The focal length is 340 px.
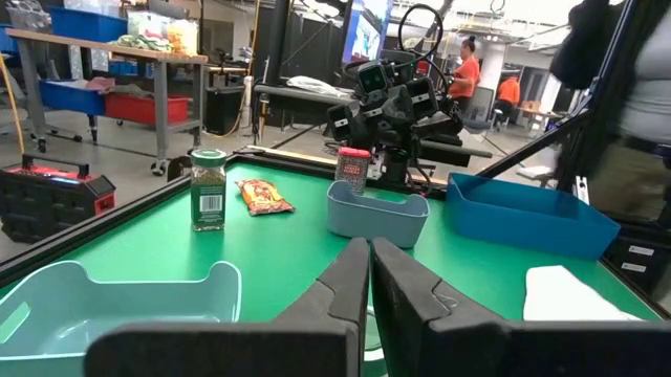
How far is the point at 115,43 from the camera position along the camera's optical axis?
8.704ft

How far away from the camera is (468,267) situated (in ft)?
1.581

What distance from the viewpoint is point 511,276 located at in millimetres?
473

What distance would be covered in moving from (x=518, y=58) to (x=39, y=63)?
5.221 m

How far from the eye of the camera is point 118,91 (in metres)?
2.947

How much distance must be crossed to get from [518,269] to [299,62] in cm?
121.7

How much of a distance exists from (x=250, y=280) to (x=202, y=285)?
8.4 centimetres

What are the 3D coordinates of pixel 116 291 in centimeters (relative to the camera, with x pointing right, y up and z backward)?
(-19.2, -8.7, -29.2)

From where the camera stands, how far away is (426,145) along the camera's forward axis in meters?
1.059

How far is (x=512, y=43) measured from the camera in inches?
169.40

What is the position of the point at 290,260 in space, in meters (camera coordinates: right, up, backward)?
(-0.061, -0.088, -0.437)

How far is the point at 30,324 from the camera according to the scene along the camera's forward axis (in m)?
0.249

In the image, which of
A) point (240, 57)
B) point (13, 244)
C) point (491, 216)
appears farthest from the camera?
point (240, 57)

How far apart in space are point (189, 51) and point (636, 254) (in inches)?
131.85

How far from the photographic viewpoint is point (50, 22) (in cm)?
270.8

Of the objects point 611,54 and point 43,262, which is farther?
point 611,54

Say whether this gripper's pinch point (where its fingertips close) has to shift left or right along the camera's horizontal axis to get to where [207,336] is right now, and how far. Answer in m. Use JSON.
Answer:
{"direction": "left", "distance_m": 0.024}

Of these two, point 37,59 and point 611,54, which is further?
point 37,59

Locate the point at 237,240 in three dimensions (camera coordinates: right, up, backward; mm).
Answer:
(-139, -67, -467)

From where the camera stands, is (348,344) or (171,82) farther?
(171,82)

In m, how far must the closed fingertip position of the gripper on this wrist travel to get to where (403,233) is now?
0.393

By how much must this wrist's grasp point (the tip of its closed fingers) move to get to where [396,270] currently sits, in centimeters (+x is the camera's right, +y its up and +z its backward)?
(0.4, 0.0, 3.0)

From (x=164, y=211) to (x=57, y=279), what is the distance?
253 mm

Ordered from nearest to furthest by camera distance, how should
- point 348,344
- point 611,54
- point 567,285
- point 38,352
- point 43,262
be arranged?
point 348,344 → point 38,352 → point 43,262 → point 567,285 → point 611,54

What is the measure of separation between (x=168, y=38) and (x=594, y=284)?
10.792ft

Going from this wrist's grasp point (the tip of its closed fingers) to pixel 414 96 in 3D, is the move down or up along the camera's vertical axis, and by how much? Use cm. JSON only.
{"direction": "up", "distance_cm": 17.8}

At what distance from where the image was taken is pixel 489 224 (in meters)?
0.566
